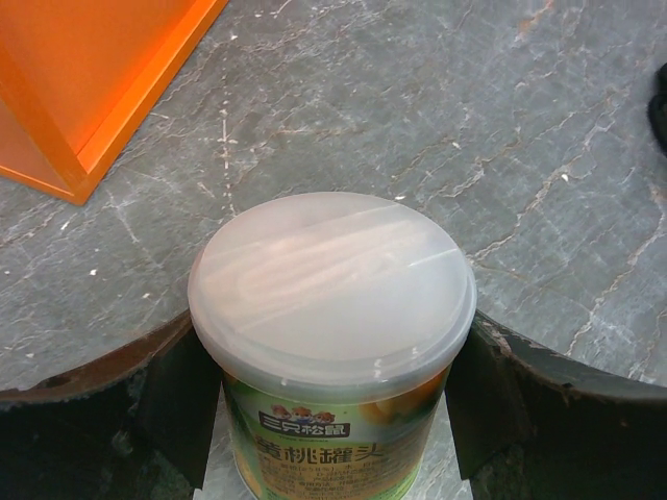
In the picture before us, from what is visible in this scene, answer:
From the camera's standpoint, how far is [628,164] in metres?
0.290

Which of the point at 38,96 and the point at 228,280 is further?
the point at 38,96

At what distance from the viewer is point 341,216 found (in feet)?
0.395

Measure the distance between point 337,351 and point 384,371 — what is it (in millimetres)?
11

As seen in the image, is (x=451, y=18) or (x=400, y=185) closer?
(x=400, y=185)

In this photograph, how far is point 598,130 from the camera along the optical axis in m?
0.296

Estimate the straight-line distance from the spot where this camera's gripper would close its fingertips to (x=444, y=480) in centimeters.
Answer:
10.5

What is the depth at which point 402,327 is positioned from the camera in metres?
0.096

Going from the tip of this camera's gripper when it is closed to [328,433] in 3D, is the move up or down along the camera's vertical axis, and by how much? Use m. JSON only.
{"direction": "down", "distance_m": 0.024}

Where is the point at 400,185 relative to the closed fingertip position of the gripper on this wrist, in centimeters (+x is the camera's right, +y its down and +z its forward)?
(3.8, -5.6, 8.9)

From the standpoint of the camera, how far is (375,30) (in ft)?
0.926

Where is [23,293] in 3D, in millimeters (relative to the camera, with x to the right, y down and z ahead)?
(-137, 19, 174)

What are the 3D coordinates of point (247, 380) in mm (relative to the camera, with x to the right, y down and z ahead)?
(-21, 29, 91)

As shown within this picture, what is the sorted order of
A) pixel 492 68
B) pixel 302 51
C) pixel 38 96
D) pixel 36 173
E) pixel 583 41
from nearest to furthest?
1. pixel 38 96
2. pixel 36 173
3. pixel 302 51
4. pixel 492 68
5. pixel 583 41

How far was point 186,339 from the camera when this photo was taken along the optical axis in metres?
0.103

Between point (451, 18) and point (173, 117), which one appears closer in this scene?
point (173, 117)

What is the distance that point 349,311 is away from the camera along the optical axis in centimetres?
9.7

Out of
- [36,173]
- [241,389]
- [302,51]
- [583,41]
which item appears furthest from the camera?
[583,41]

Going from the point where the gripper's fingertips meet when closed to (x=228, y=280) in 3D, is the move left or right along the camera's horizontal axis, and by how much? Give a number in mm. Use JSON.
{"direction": "left", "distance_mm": 25}

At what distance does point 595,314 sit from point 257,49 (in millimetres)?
259

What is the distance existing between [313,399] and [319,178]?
15.7 centimetres

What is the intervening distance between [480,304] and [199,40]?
0.225 m

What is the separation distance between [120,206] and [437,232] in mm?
157

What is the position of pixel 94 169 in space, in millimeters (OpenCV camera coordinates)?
(-115, -38, 189)

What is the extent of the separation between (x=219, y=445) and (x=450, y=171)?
19.4cm

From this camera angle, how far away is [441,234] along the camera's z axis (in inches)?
4.70

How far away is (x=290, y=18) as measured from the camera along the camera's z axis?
0.268 metres
